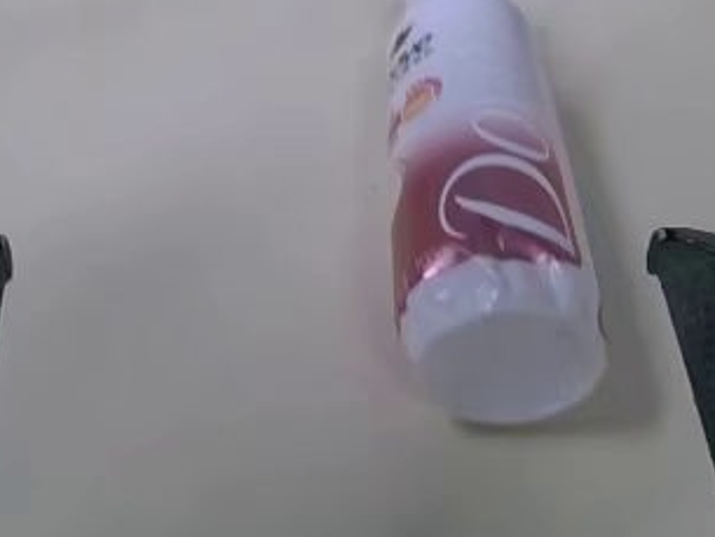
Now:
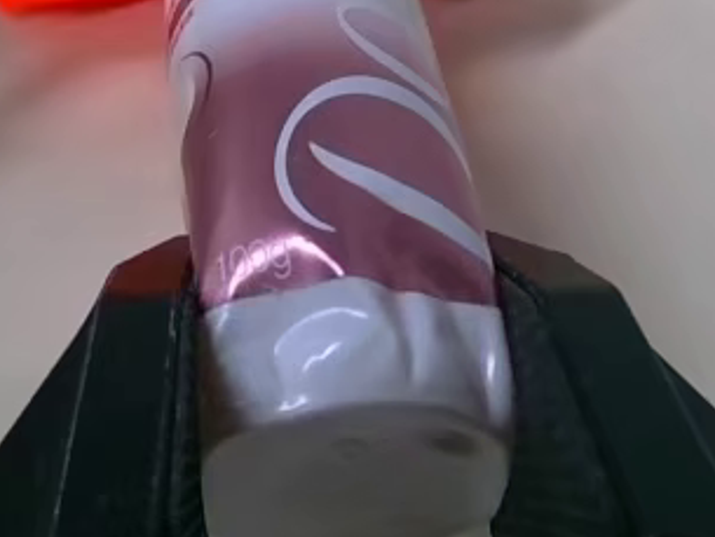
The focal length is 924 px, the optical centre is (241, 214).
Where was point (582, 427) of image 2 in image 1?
on the gripper
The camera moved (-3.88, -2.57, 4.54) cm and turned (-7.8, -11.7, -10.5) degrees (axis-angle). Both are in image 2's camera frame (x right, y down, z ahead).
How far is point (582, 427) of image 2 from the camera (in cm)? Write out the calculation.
Match in image 1: it moves with the camera, so can't triangulate
Estimated depth ≈ 6.4 cm
